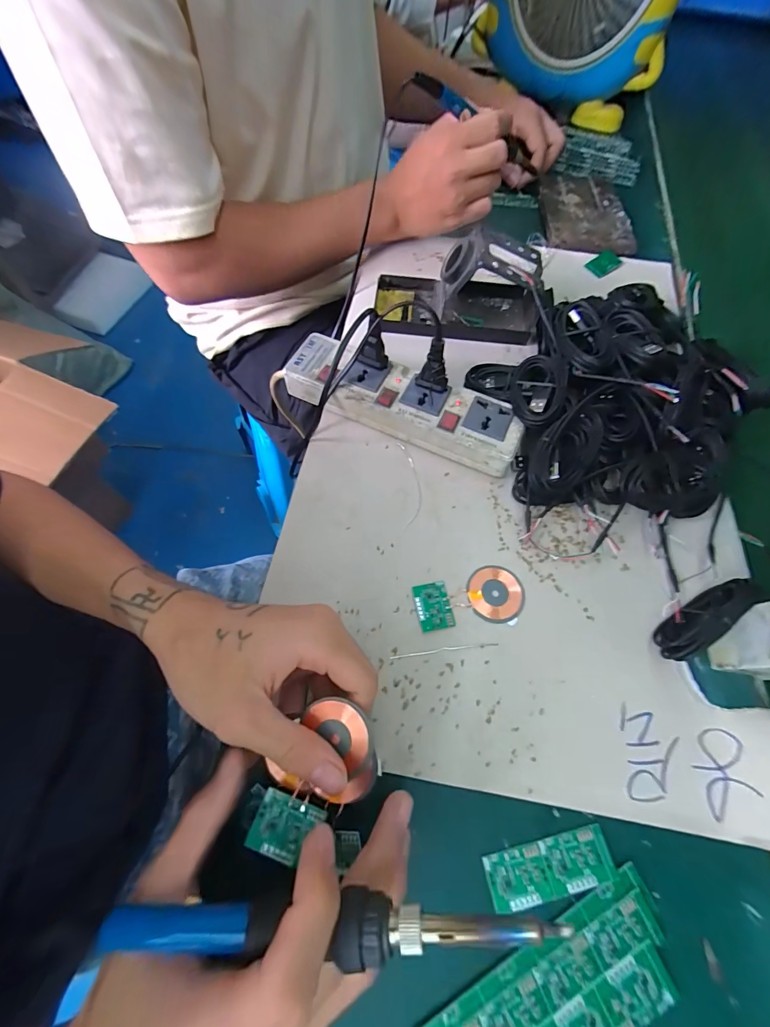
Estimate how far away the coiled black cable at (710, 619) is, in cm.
25.7
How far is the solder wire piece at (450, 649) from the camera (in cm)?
26.4
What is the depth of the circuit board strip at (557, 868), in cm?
21.6
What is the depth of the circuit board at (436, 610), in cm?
27.6
